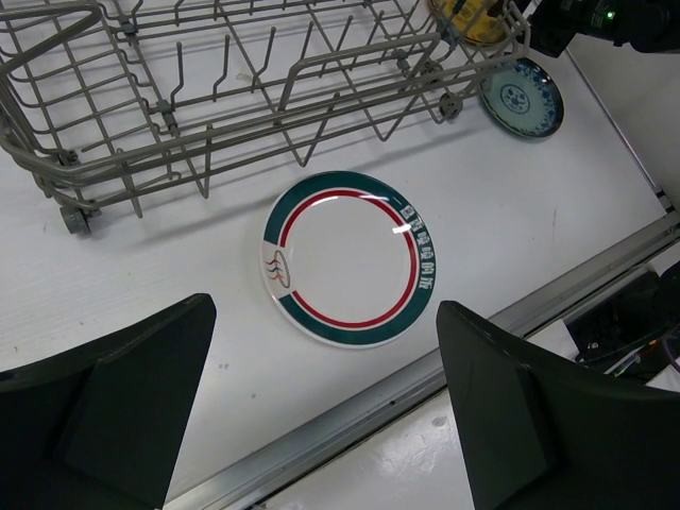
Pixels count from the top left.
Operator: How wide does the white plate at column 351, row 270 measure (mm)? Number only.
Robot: 196
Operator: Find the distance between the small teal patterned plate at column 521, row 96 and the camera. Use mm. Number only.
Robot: 637
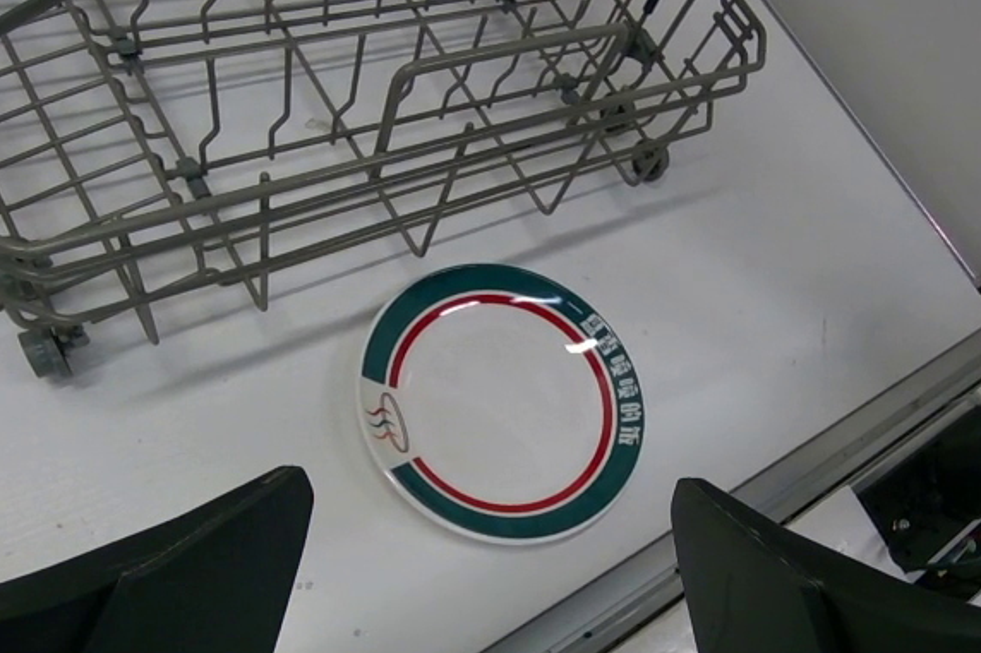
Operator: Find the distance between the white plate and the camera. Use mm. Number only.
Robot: 458
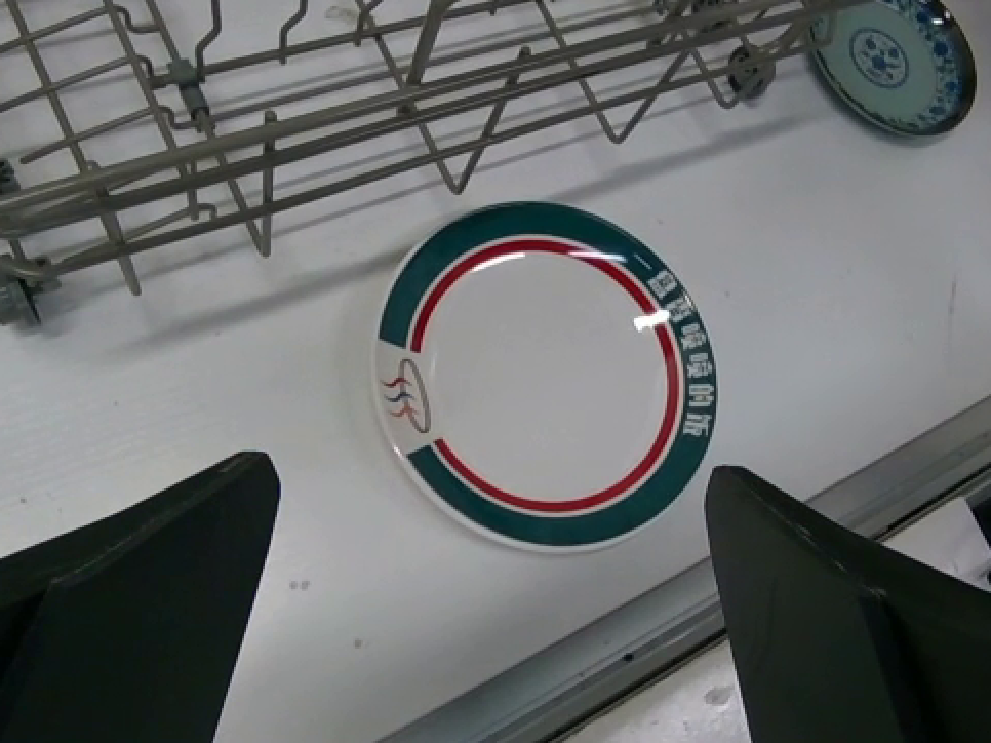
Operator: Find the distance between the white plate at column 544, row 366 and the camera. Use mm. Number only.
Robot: 455
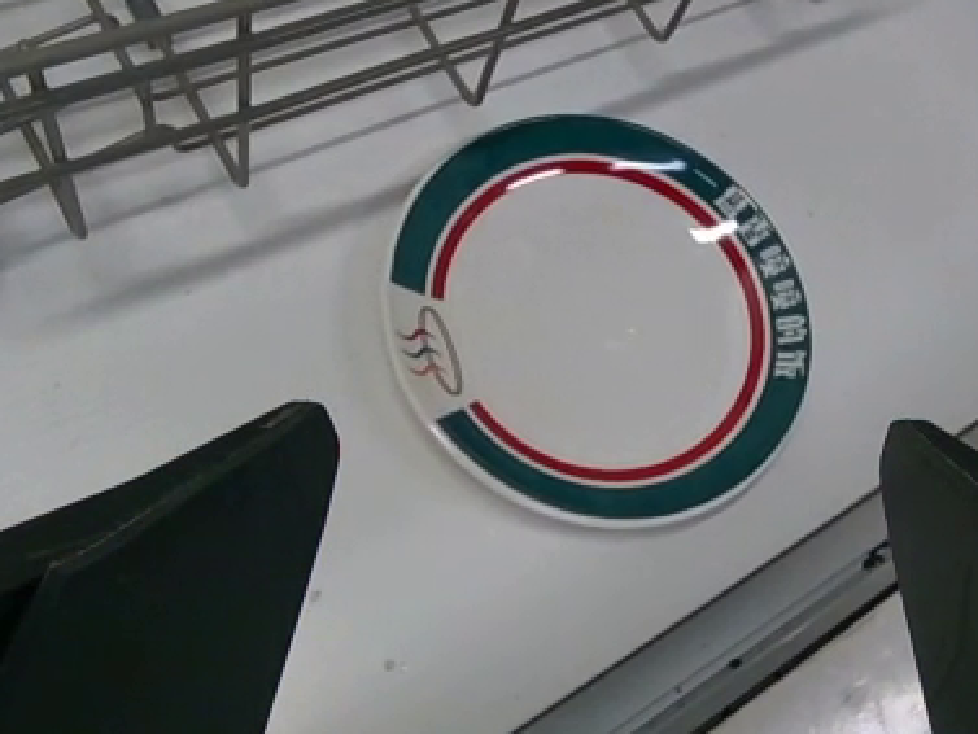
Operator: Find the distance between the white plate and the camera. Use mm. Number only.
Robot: 468
